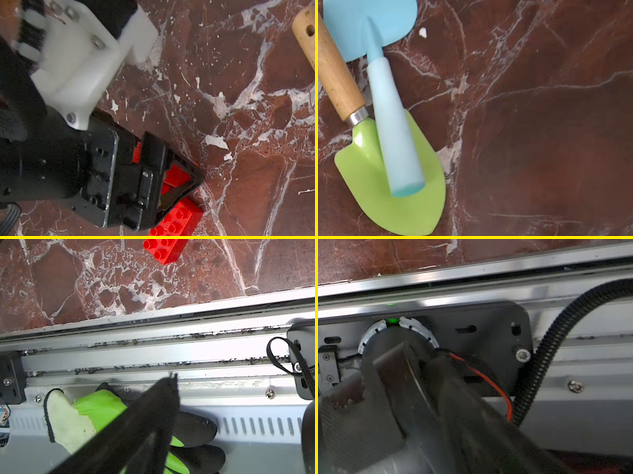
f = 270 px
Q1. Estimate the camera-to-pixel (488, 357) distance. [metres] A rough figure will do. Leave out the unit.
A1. 0.22

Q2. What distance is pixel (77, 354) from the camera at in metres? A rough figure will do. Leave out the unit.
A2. 0.34

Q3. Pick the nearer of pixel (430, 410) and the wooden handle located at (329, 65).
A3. pixel (430, 410)

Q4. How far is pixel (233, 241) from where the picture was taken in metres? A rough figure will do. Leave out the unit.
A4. 0.27

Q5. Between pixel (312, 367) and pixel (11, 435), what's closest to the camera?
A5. pixel (312, 367)

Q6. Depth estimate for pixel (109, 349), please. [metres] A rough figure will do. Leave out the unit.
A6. 0.32

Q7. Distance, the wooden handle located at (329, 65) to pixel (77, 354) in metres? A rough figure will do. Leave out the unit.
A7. 0.44

